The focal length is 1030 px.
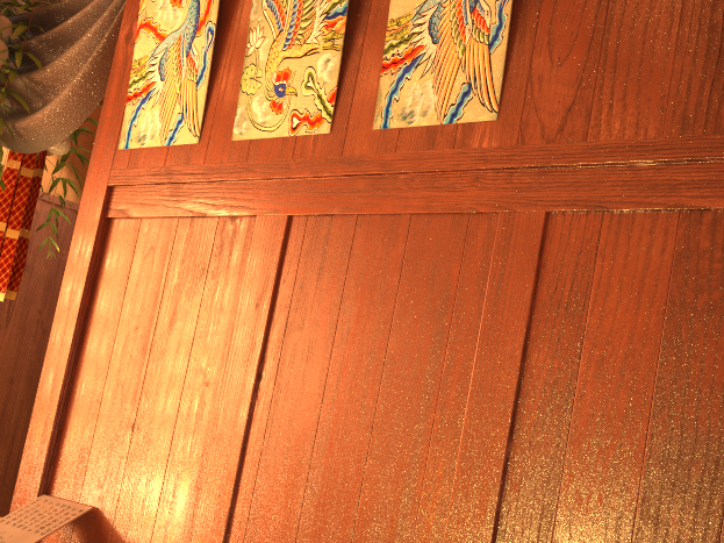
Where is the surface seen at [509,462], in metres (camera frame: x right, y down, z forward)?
(0.31, 0.40, 2.11)

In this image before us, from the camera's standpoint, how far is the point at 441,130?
2.45 m

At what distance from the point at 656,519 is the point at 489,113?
100 cm

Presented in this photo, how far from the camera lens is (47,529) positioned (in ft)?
9.61

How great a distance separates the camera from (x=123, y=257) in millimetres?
3217

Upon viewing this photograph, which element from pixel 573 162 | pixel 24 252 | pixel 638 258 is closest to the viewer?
pixel 638 258

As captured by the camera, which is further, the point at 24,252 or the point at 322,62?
the point at 24,252

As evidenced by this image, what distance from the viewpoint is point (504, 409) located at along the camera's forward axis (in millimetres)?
2144

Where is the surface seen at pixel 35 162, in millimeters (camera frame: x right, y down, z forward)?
(-1426, -475, 4859)

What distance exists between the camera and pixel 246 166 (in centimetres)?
289

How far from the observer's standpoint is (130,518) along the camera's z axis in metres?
2.89

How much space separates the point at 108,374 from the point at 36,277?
2920mm

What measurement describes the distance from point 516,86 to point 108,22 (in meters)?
1.85

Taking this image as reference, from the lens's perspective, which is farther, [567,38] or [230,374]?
[230,374]

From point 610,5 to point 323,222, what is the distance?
35.7 inches

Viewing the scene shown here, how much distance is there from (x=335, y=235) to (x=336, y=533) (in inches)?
29.1

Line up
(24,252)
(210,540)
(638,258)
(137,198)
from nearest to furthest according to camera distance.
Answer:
(638,258)
(210,540)
(137,198)
(24,252)

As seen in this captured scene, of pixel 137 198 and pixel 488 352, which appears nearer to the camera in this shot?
pixel 488 352

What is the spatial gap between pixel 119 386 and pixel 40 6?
69.8 inches

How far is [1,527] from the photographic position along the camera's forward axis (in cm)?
302

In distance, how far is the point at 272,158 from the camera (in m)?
2.83

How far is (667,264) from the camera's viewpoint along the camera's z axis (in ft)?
6.50

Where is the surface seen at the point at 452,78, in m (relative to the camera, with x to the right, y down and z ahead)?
(0.22, -0.45, 2.45)
